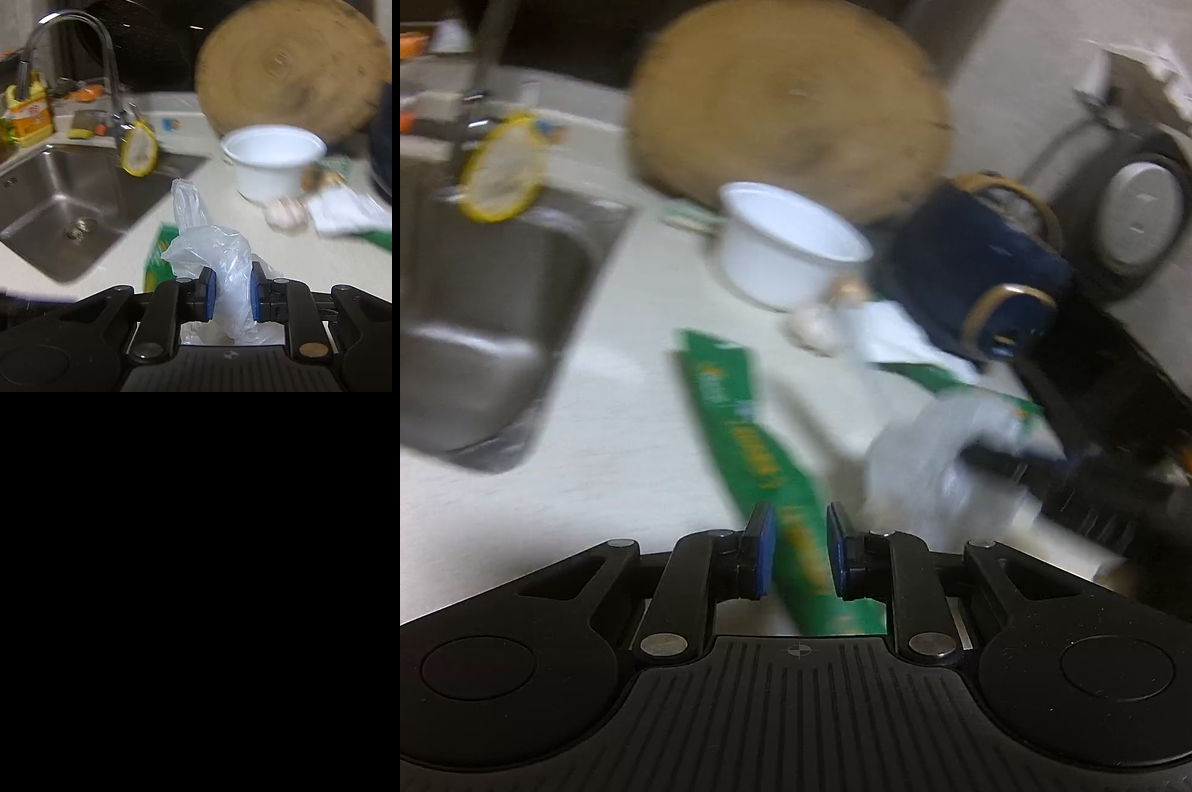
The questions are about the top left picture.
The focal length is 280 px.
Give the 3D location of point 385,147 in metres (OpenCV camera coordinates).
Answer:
(0.257, -0.068, 0.321)

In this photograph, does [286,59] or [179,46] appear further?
[179,46]

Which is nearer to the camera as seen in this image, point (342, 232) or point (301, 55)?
point (342, 232)

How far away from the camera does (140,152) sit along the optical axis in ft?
1.979

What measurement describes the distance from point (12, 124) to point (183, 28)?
0.695m

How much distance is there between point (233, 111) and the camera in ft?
1.789

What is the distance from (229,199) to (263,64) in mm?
277

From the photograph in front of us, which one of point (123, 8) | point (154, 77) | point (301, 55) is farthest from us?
point (154, 77)

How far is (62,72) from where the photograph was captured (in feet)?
3.178

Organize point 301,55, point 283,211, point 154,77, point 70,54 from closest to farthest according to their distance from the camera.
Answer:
point 283,211 → point 301,55 → point 154,77 → point 70,54

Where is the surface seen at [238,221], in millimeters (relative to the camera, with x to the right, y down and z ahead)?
(57, 33, 370)

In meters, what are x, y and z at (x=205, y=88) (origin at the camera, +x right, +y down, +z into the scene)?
(0.016, -0.231, 0.575)

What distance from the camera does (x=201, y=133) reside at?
0.664 metres

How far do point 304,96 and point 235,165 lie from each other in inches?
8.16

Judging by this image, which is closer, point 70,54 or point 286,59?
point 286,59

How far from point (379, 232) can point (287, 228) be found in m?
0.113

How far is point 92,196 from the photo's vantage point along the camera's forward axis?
2.722 ft

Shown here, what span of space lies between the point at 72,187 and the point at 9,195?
22.5 cm

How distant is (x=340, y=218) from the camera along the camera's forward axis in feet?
0.978

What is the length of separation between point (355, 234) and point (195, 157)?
375 mm

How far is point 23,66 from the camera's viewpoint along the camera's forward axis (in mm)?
493

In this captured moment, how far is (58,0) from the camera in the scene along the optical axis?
2.677ft

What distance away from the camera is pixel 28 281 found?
0.306m
